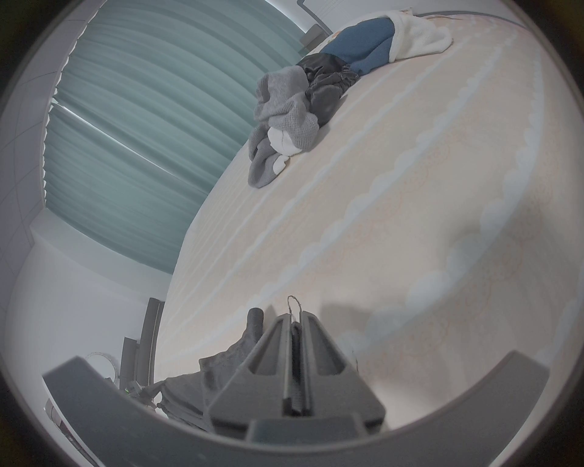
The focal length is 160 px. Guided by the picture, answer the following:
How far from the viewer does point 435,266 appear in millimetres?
66

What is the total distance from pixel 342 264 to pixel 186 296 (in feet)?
1.62

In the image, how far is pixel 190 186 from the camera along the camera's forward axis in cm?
137.9

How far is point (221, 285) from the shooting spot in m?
0.24

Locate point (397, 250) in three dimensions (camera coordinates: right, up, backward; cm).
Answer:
(6.5, -1.0, -8.6)

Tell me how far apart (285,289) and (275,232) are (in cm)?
7.6

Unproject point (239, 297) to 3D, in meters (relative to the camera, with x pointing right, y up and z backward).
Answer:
(-0.067, -0.082, -0.187)

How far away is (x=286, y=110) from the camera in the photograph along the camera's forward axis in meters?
0.20

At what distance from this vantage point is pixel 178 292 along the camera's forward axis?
0.55 metres

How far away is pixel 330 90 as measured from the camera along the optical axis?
0.21 metres

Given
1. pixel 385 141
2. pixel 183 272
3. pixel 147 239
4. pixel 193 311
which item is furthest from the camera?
pixel 147 239

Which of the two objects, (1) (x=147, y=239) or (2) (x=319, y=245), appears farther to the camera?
(1) (x=147, y=239)

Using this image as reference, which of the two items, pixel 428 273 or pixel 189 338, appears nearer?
pixel 428 273

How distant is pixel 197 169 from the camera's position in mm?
1299

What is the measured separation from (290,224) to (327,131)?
16.0 cm

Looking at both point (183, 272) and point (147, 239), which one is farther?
point (147, 239)

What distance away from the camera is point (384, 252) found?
0.09 meters

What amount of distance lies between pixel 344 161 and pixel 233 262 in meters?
0.21

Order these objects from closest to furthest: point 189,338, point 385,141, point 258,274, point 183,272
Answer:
1. point 385,141
2. point 258,274
3. point 189,338
4. point 183,272

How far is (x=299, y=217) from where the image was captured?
6.66 inches

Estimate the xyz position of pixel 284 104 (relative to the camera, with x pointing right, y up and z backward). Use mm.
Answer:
(-12, 193, -195)

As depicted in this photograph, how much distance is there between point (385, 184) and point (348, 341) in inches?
4.51
